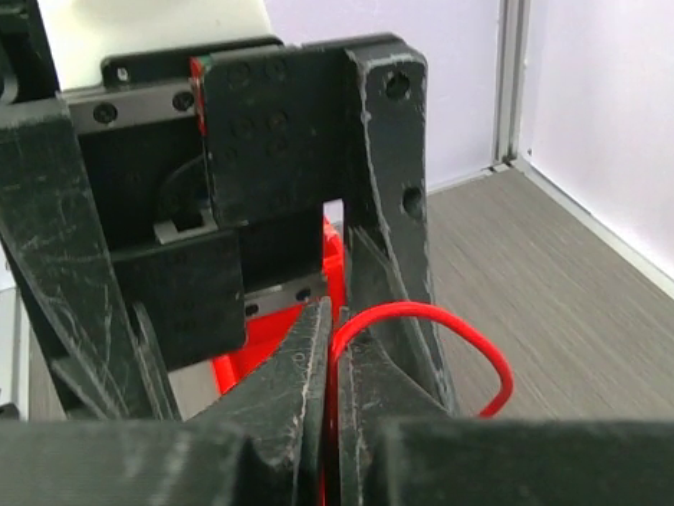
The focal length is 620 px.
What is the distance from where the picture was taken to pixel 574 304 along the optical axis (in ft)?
2.316

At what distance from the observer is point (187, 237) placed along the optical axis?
0.179m

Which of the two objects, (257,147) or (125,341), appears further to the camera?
(257,147)

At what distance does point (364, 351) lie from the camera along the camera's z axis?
11.1cm

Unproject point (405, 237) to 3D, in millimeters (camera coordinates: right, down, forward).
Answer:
(19, -4, 173)

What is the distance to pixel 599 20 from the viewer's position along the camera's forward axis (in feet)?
2.357

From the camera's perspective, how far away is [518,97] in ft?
3.011

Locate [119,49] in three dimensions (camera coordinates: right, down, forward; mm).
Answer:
(-55, -52, 157)

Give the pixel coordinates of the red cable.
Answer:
(456, 328)

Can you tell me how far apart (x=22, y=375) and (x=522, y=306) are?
1.902 feet

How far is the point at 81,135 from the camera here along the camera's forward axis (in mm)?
158

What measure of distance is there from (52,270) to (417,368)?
9.5 cm

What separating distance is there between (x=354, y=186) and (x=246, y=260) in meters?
0.047

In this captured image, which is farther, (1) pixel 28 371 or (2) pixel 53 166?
(1) pixel 28 371

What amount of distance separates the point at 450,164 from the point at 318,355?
0.909 metres

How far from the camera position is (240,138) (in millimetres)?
167

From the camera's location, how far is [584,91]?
0.784 metres

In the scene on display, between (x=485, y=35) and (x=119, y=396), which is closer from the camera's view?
(x=119, y=396)
